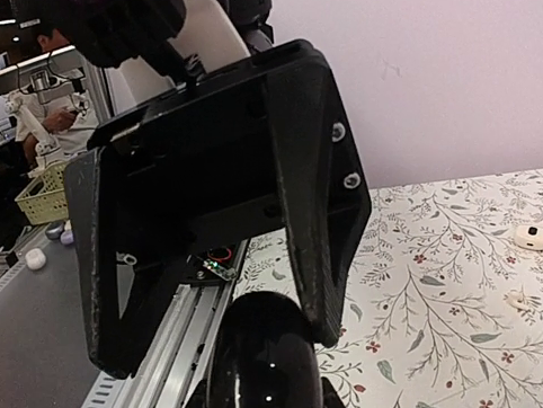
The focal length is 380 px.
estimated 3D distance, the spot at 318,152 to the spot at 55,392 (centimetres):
44
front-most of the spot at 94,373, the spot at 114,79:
spot at 94,373
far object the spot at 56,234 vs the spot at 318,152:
spot at 56,234
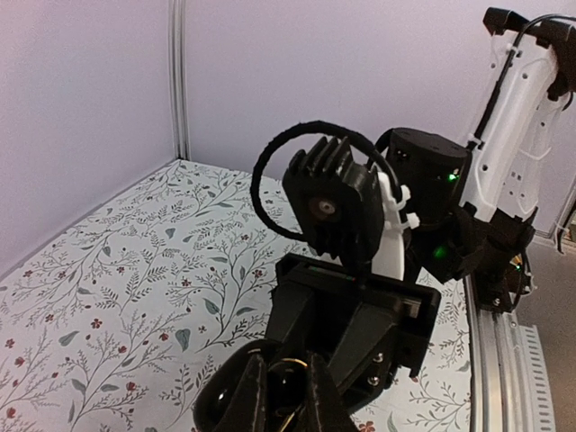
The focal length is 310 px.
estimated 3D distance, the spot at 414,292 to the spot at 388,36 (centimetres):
56
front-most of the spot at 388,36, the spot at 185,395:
spot at 185,395
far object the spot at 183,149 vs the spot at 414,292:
spot at 183,149
